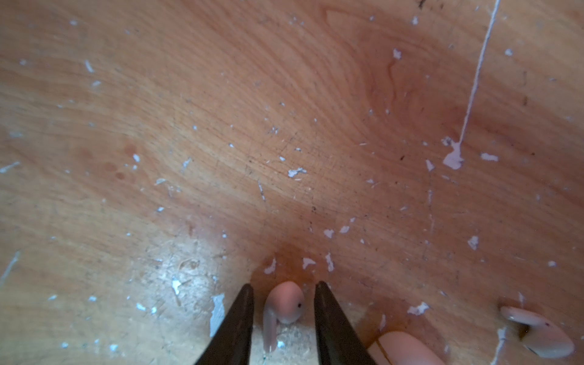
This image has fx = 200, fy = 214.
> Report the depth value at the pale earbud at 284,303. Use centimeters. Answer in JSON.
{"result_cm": 9.2}
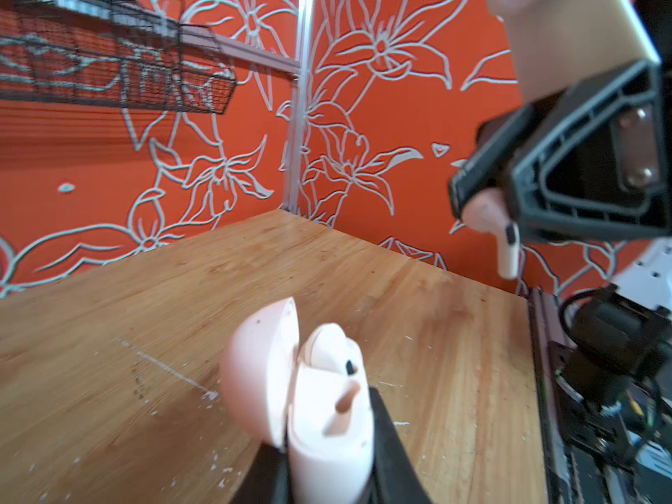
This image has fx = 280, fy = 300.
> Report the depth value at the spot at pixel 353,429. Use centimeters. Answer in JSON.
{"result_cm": 6.7}
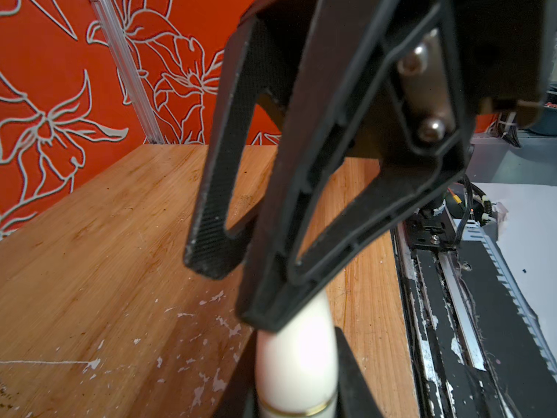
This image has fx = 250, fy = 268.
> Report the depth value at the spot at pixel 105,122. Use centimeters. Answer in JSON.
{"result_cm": 70.8}
